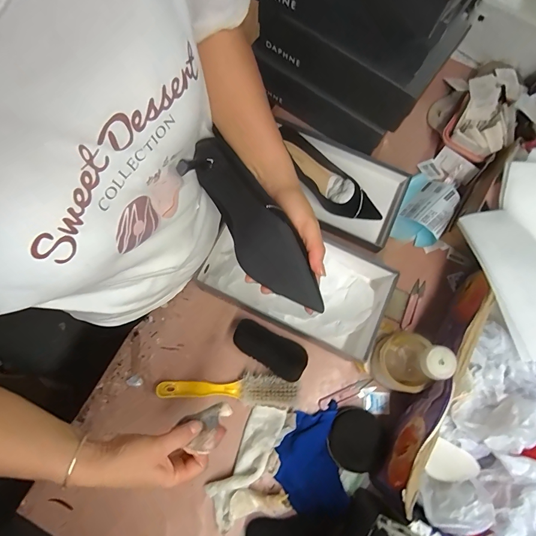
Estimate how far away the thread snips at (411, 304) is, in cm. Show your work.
Edges: (421, 281), (403, 330)
Physical span across the line of sight ≈ 9.6 cm
Span in the image = √((421 - 403)² + (330 - 281)²) = 52 px
Focal length ≈ 350 px
Depth = focal length × physical span / span in the image = 350 × 9.6 / 52 = 64.6 cm
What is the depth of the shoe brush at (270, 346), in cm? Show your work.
Edges: (233, 330), (305, 369)
Physical span across the line of sight ≈ 13.4 cm
Span in the image = √((305 - 233)² + (369 - 330)²) = 82 px
Depth = focal length × physical span / span in the image = 350 × 13.4 / 82 = 57.2 cm
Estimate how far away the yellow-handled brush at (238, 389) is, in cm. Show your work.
Edges: (161, 381), (299, 392)
Physical span across the line of sight ≈ 22.5 cm
Span in the image = √((299 - 161)² + (392 - 381)²) = 138 px
Depth = focal length × physical span / span in the image = 350 × 22.5 / 138 = 57.1 cm
